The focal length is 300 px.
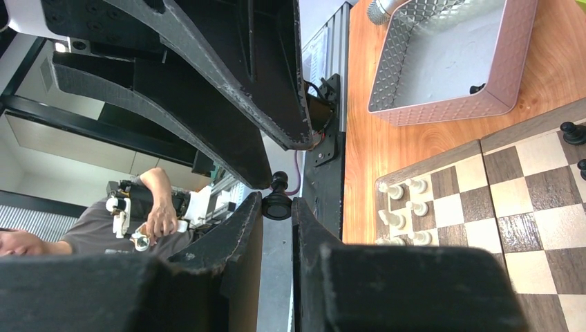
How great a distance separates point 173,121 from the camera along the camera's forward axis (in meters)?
0.153

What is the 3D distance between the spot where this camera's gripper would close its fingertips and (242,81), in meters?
0.061

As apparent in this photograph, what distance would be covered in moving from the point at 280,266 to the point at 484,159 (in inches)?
16.95

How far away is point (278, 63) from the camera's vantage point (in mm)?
137

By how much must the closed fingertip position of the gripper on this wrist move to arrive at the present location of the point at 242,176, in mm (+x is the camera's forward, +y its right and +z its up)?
(4, -19, 12)

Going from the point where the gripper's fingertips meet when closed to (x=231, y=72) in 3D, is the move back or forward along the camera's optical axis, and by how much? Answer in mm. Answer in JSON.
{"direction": "back", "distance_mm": 31}

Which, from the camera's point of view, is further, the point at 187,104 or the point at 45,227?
the point at 45,227

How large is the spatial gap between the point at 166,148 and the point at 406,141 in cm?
405.9

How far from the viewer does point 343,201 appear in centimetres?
49.9

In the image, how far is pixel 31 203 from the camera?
304.2 cm

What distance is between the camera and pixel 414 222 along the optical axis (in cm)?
33.2

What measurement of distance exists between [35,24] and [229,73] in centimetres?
10.8

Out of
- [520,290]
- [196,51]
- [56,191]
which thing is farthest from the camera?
[56,191]

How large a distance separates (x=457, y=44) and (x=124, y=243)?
118.0 cm

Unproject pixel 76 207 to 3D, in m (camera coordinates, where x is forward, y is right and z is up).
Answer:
(3.332, -2.426, -0.485)

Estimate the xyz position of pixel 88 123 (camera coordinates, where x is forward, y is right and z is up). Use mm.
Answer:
(3597, -2464, 501)

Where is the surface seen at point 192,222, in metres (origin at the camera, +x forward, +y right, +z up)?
(1.177, -0.389, -0.230)

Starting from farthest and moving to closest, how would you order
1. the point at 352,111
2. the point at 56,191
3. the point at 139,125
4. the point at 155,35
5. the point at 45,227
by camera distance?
the point at 139,125, the point at 56,191, the point at 45,227, the point at 352,111, the point at 155,35

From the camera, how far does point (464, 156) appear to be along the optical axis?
0.303 m

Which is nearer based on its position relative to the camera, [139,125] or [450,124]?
[450,124]

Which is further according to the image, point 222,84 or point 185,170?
point 185,170

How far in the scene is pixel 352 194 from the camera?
0.478 metres

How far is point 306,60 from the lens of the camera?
78.9 centimetres

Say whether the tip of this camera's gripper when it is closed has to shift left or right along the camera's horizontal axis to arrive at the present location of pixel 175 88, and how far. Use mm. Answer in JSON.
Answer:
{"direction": "left", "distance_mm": 55}

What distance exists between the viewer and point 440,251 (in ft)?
0.111

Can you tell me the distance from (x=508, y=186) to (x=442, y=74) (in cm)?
18.8

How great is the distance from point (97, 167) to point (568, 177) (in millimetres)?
4338
